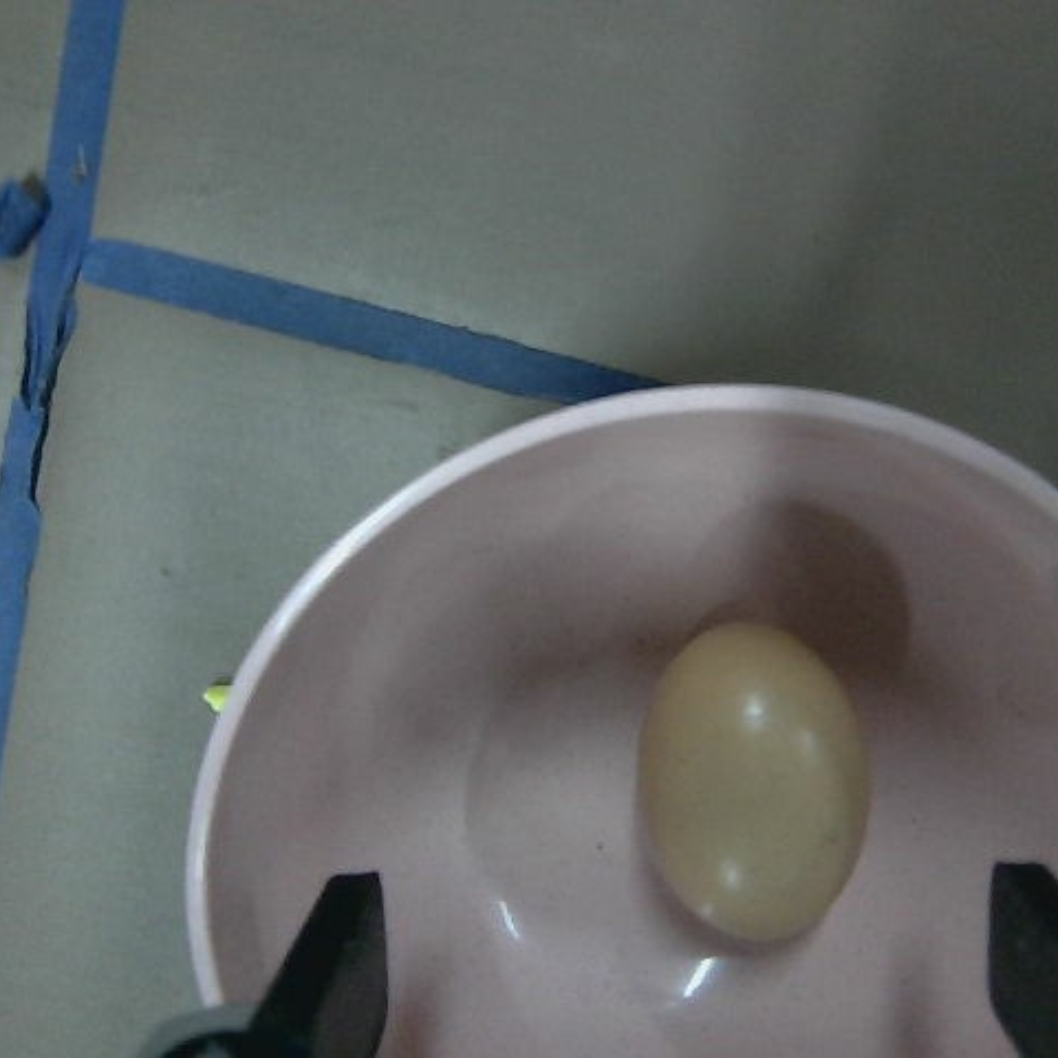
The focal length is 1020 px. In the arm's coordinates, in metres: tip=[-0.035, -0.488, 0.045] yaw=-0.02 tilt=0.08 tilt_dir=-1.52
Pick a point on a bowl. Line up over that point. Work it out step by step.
Bowl: at (430, 721)
Spot straight below the gripper: (669, 825)
Offset right in the picture ~ -0.045 m
Offset up in the picture ~ 0.013 m
Picture right, in the arm's axes = (cos(yaw), sin(yaw)) = (cos(-0.02), sin(-0.02)) = (1.000, -0.020)
Picture up, in the arm's axes = (-sin(yaw), cos(yaw)) = (0.020, 1.000)
Move = offset right * picture right + offset up * picture up = -0.045 * (1.000, -0.020) + 0.013 * (0.020, 1.000) = (-0.045, 0.014) m
New position = tip + move = (-0.035, -0.488) + (-0.045, 0.014) = (-0.080, -0.474) m
Length of the move = sqrt((-0.045)**2 + 0.014**2) = 0.047 m
Lined up before moving (within 0.02 m)? 0.047 >= 0.02, so no
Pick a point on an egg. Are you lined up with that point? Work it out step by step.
Egg: at (754, 770)
Spot straight below the gripper: (669, 825)
Offset right in the picture ~ 0.015 m
Offset up in the picture ~ 0.011 m
Picture right, in the arm's axes = (cos(yaw), sin(yaw)) = (cos(-0.02), sin(-0.02)) = (1.000, -0.020)
Picture up, in the arm's axes = (-sin(yaw), cos(yaw)) = (0.020, 1.000)
Move = offset right * picture right + offset up * picture up = 0.015 * (1.000, -0.020) + 0.011 * (0.020, 1.000) = (0.015, 0.011) m
New position = tip + move = (-0.035, -0.488) + (0.015, 0.011) = (-0.020, -0.477) m
Length of the move = sqrt(0.015**2 + 0.011**2) = 0.019 m
Lined up (within 0.02 m)? 0.019 < 0.02, so yes
